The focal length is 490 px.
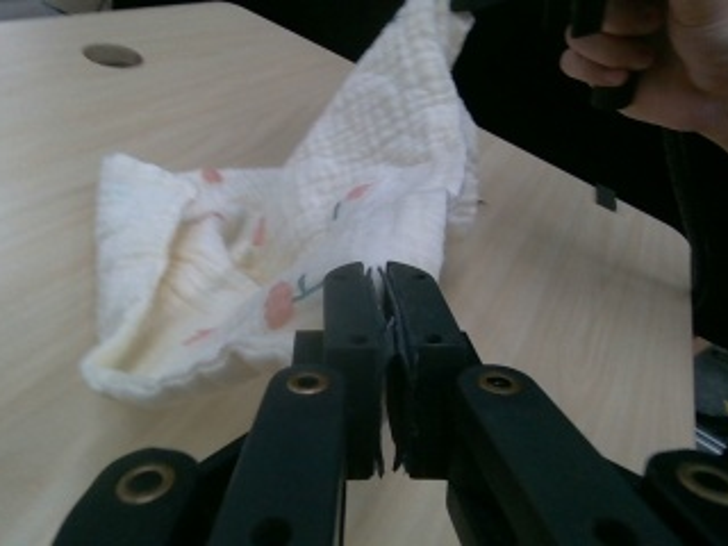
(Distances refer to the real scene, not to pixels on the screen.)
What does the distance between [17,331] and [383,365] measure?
0.199 metres

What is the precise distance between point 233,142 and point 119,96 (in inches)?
3.81

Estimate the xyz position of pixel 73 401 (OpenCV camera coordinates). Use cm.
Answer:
(-11.8, 5.2, 19.1)

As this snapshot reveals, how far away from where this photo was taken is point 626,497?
5.2 cm

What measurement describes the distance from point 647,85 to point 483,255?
143 mm

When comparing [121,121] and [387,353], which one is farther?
[121,121]

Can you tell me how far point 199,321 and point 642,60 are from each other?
0.284 metres

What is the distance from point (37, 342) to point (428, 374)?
0.651 ft

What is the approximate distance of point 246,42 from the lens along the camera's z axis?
527mm

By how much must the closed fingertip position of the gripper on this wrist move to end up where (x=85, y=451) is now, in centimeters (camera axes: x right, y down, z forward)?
(-10.8, 6.2, 6.6)

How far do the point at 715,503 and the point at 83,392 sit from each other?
209 mm

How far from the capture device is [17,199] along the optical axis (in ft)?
0.847

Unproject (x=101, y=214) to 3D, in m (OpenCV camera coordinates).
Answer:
(-0.137, -0.030, 0.246)

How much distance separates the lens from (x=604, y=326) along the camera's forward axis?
35.0cm

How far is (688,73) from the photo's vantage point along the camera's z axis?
0.295 meters

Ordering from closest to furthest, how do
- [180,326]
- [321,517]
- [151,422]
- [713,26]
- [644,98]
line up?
[321,517] → [151,422] → [180,326] → [713,26] → [644,98]

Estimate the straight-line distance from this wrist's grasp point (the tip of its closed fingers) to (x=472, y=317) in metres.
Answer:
0.208

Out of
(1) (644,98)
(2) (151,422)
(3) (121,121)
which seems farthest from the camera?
(3) (121,121)

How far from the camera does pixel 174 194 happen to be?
26.0 centimetres

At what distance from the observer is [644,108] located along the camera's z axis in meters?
0.316

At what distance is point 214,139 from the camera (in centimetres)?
36.6

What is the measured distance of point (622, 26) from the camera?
0.277 metres

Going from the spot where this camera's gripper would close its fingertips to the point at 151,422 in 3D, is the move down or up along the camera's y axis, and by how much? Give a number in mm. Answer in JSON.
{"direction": "down", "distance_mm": 55}

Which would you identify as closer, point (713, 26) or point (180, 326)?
point (180, 326)

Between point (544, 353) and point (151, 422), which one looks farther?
point (544, 353)

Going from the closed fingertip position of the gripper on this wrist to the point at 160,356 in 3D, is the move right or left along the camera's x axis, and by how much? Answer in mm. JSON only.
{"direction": "left", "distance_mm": 89}

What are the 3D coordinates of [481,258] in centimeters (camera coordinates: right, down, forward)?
(8.3, -1.1, 36.2)
